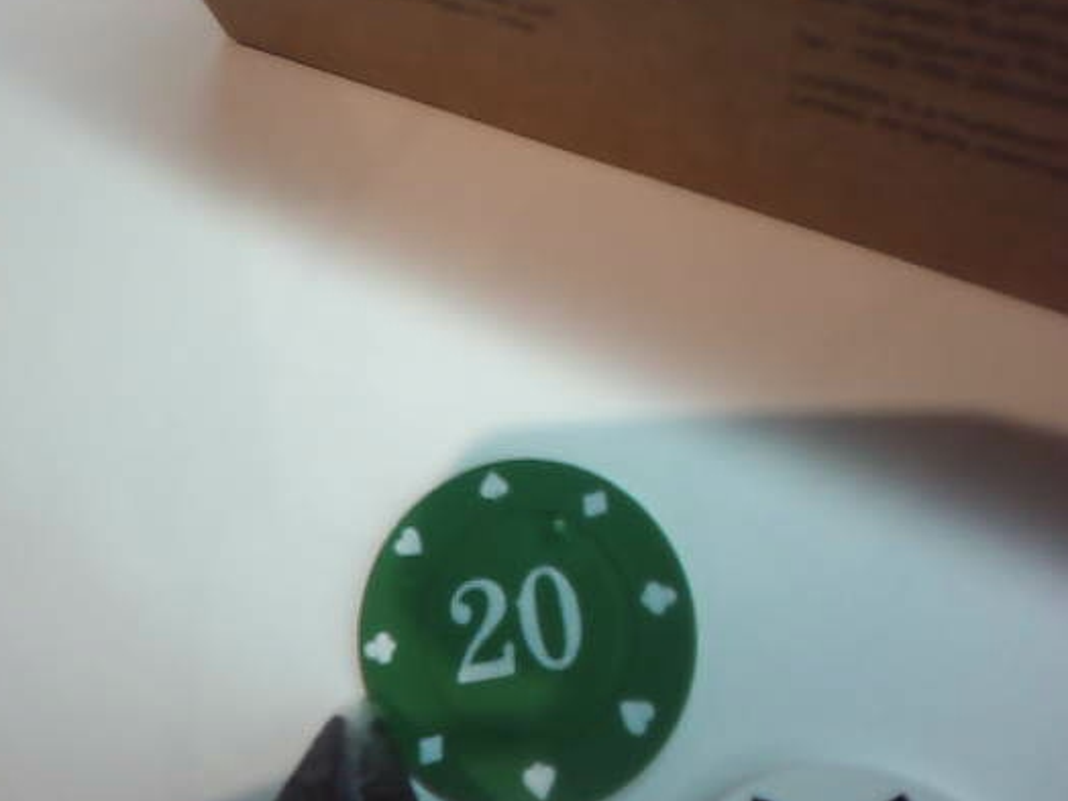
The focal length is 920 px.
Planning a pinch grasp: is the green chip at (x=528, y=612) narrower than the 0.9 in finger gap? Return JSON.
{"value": false}
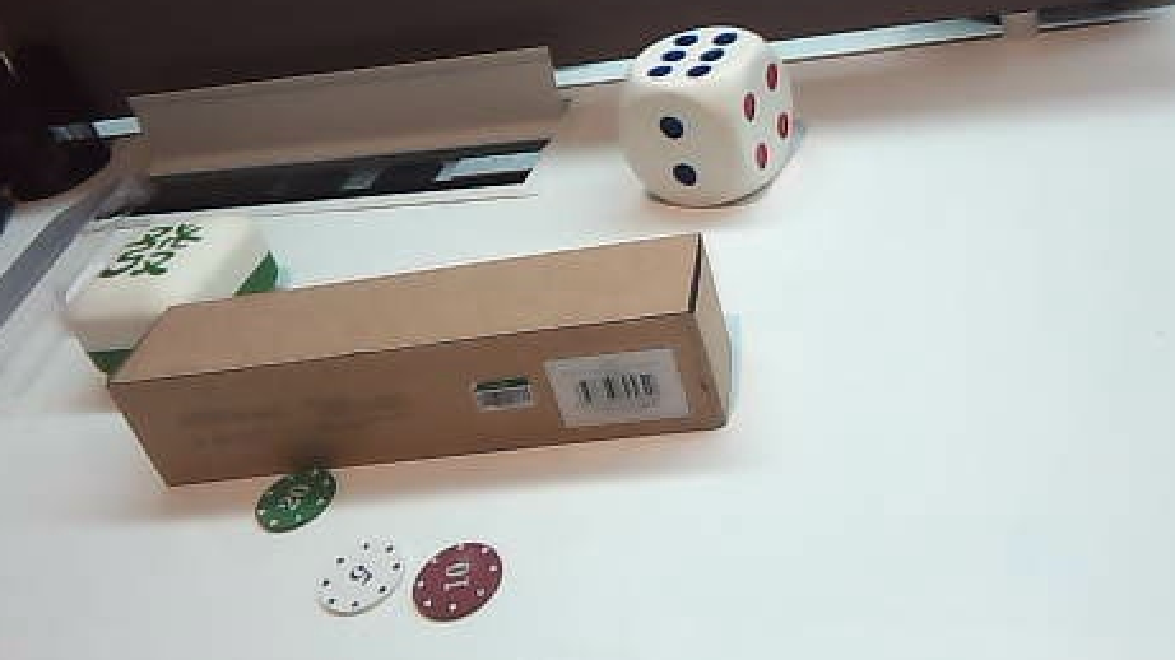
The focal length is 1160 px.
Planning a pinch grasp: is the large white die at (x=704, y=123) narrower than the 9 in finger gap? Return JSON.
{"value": true}
